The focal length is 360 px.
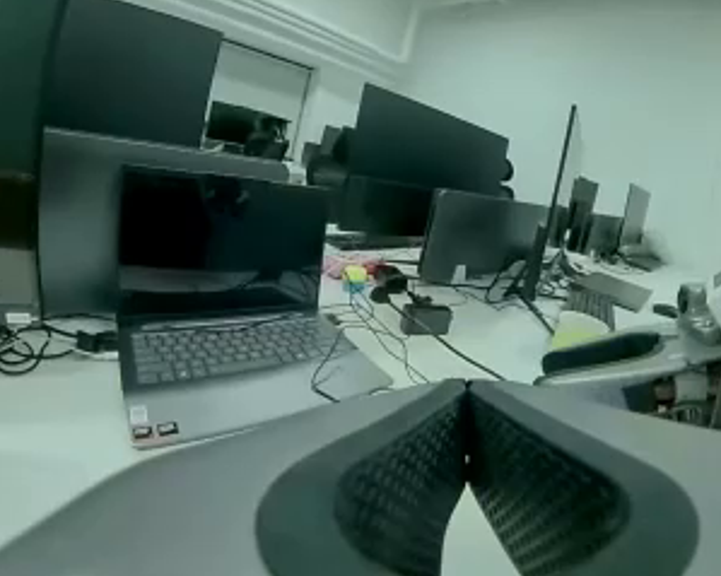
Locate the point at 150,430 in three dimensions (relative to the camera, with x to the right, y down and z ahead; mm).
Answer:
(-205, 141, 351)

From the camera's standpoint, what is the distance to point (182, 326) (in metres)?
0.526

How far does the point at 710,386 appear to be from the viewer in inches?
6.11

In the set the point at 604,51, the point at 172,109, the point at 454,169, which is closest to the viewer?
the point at 172,109

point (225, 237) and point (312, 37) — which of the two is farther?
point (312, 37)

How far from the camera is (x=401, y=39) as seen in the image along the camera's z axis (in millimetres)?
3269

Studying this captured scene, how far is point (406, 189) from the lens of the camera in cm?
93.8

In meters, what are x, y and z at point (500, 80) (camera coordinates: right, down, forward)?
(1.164, -1.806, 2.658)

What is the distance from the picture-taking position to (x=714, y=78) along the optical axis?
4.632ft

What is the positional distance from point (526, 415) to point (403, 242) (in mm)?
1155

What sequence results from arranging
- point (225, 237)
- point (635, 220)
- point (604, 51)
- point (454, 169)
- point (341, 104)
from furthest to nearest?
point (341, 104) > point (604, 51) > point (635, 220) > point (454, 169) > point (225, 237)

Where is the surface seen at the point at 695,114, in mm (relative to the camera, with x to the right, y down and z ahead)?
(2223, -1102, 1577)

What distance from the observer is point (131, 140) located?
1.450ft

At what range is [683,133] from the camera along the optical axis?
65.80 inches

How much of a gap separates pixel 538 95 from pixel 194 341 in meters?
3.005

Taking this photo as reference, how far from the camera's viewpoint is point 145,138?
58.9cm

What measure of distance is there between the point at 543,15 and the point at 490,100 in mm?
912

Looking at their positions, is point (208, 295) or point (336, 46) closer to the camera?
point (208, 295)

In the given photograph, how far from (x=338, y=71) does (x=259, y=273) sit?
11.769ft

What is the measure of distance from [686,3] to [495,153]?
2.440 m

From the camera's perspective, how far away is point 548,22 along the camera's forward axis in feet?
7.347

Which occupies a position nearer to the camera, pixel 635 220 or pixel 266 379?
pixel 266 379

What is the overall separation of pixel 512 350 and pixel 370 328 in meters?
0.266
